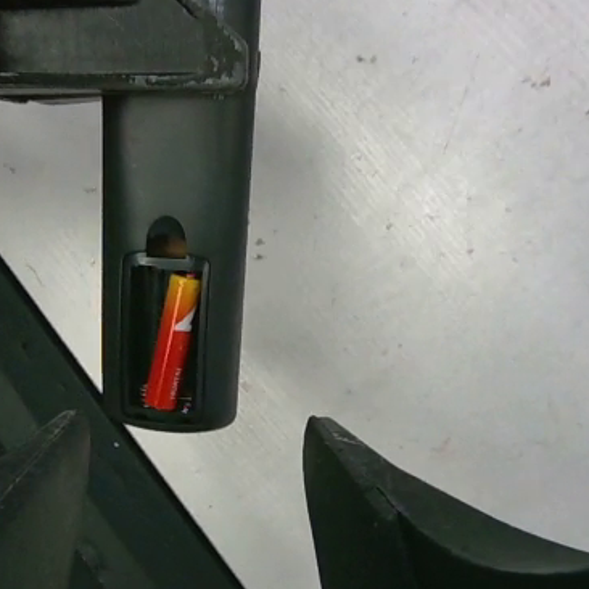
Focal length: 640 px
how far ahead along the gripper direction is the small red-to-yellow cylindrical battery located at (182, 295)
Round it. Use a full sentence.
Moving straight along its axis, the tool tip reaches the level of the small red-to-yellow cylindrical battery located at (182, 295) after 4 cm.
